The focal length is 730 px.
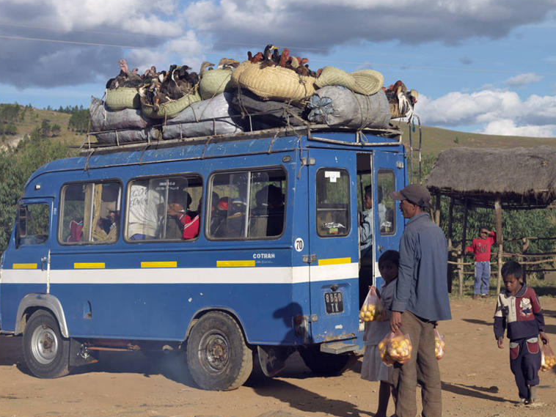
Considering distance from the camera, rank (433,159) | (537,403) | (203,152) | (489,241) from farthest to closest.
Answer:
(433,159), (489,241), (203,152), (537,403)

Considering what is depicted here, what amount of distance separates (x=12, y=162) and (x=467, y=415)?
60.4 ft

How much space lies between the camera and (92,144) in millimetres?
10385

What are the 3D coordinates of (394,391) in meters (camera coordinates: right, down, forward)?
(0.98, 1.54, 6.15)

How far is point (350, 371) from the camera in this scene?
9.82m

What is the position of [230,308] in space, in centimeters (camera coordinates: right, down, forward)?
(-53, 113, 821)

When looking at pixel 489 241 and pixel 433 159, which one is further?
pixel 433 159

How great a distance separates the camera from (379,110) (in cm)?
874

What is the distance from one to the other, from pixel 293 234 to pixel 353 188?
1.08 metres

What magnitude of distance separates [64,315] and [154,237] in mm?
1933

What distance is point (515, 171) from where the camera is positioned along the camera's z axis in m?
18.2

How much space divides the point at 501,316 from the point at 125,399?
425cm

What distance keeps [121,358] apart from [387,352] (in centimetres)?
707

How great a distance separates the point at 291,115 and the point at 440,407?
146 inches

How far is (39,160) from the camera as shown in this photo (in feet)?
85.3

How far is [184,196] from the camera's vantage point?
8.97 meters

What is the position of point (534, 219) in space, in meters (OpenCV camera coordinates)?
(9.13, 0.39, 26.13)

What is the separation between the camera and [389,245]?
29.4 ft

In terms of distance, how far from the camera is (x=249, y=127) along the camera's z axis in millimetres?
8885

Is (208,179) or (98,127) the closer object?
(208,179)

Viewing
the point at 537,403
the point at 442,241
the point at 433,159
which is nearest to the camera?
the point at 442,241

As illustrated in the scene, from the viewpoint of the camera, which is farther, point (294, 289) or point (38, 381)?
point (38, 381)

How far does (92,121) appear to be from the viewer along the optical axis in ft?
34.1
